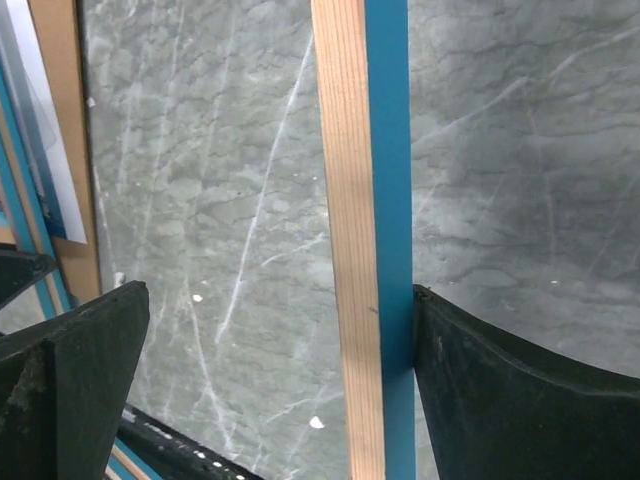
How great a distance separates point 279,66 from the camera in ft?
0.642

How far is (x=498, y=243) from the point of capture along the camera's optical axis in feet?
0.576

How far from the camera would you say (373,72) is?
10.4cm

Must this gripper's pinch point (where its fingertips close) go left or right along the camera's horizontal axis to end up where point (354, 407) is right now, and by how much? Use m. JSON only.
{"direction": "right", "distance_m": 0.026}

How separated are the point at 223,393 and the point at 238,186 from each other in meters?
0.152

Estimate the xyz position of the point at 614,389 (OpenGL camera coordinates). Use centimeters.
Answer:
(4.1, -2.1, -6.4)

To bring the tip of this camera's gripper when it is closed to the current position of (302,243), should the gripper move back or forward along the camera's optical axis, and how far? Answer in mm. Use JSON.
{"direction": "forward", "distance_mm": 73}

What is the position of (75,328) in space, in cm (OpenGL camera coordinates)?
(-5.7, -2.1, -9.7)

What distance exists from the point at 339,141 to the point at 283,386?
19.2 centimetres

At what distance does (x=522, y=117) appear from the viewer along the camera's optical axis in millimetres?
157

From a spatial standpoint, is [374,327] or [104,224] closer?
[374,327]

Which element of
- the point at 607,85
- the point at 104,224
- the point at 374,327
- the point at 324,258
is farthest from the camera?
the point at 104,224

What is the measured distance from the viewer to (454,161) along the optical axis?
173 mm

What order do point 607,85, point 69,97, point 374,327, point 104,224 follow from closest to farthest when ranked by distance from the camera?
point 374,327
point 607,85
point 69,97
point 104,224

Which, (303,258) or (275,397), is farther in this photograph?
(275,397)

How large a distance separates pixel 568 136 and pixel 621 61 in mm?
26

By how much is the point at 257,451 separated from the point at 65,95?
27.1 centimetres

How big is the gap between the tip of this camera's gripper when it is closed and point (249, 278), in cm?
10.3

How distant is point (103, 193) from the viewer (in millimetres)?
290

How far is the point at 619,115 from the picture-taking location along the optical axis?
0.473 feet

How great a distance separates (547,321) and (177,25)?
21.9 centimetres

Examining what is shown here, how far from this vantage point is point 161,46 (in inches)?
8.84

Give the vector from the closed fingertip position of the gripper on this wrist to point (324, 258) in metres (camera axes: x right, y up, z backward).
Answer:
(0.018, 0.009, -0.070)

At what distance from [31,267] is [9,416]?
0.289m

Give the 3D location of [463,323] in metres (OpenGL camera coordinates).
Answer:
(0.034, -0.020, -0.106)

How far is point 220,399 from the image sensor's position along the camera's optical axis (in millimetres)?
300

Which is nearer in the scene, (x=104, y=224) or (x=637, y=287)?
(x=637, y=287)
